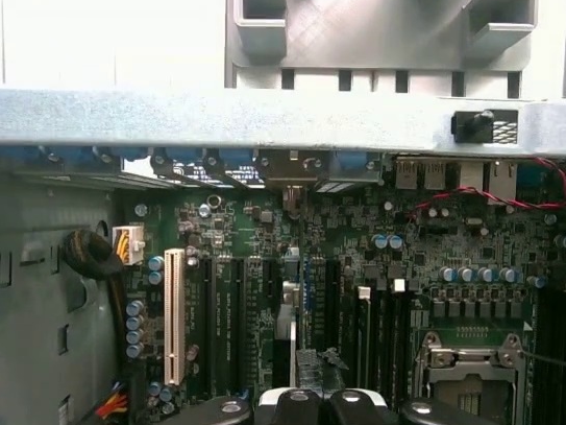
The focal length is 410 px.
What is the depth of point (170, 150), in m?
0.14
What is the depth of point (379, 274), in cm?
27.0
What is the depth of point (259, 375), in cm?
27.4
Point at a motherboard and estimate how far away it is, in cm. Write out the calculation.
Pixel: (411, 278)
Endpoints: (126, 290), (538, 296)
Size in the image = √((538 − 126)² + (296 − 290)²) = 412 px
True size ≈ 27.6 cm
Depth = focal length × true size ÷ size in the image = 410 × 27.6 ÷ 412 = 27.5 cm
